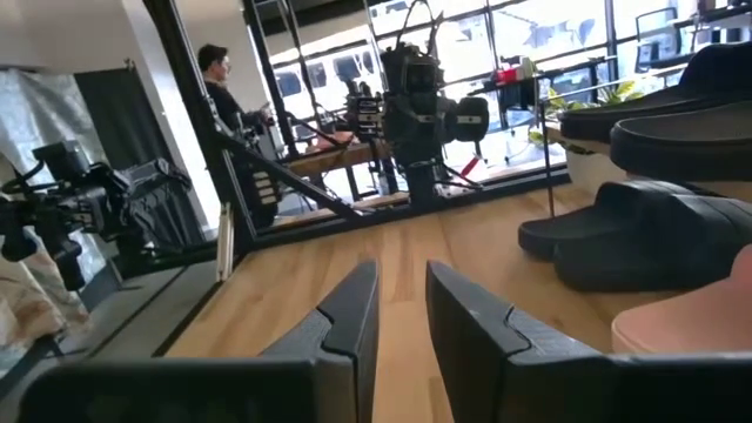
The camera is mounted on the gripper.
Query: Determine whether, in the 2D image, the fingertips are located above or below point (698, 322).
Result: above
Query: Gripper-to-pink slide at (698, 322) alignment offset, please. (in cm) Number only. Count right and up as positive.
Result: [25.2, -13.6]
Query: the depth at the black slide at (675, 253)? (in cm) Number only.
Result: 37.0
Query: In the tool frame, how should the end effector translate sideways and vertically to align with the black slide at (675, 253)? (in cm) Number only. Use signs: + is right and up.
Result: [28.3, -11.1]
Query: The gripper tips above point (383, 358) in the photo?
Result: yes
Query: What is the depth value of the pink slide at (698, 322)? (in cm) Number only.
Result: 30.7
